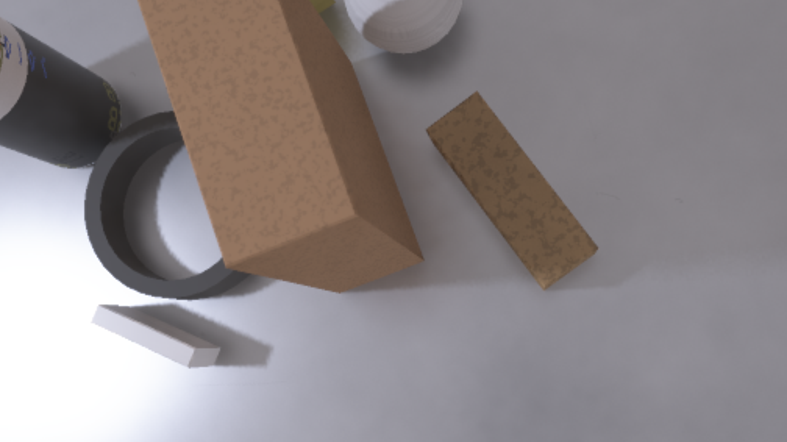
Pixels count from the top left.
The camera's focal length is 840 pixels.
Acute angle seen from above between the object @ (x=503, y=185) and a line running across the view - 54°
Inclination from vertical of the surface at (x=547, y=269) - 89°
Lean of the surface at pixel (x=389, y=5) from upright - 55°
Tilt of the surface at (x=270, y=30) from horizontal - 0°
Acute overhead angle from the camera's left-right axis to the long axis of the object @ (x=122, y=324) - 23°
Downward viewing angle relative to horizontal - 78°
